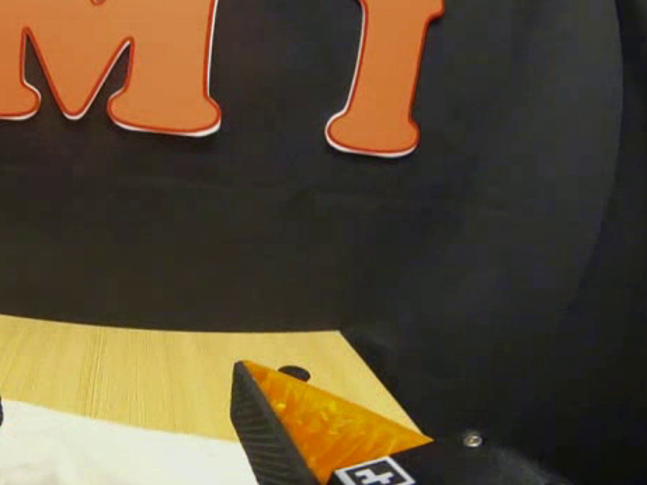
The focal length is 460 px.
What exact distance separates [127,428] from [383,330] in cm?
53.0

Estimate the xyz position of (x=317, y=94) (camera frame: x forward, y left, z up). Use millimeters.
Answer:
(578, -3, 218)

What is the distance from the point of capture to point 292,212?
25.81 inches

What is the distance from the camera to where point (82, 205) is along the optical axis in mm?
533

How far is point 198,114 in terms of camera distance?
0.526 metres

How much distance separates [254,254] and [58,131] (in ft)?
1.142

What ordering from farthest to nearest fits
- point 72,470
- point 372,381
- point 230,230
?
point 372,381 → point 230,230 → point 72,470

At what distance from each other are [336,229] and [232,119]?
0.831 ft

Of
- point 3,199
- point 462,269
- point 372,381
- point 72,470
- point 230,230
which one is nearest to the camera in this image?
point 72,470

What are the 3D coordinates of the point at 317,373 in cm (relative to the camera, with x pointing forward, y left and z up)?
(72.1, -0.8, -23.9)

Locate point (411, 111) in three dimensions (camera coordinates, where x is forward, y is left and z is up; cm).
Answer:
(65.0, -14.6, 20.7)

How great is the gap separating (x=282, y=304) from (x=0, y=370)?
45.4 centimetres

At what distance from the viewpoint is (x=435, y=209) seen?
0.758 meters

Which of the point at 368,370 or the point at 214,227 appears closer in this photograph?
the point at 214,227

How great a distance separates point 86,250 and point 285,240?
29.4 cm

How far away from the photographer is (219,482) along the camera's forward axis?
0.431m

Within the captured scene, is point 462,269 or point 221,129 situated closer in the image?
point 221,129

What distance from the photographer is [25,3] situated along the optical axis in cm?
36.9

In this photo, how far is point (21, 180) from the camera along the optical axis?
48.2cm

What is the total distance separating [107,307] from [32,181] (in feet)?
0.853

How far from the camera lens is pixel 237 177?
0.594 meters

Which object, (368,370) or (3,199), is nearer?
(3,199)

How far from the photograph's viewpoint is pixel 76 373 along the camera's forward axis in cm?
54.2
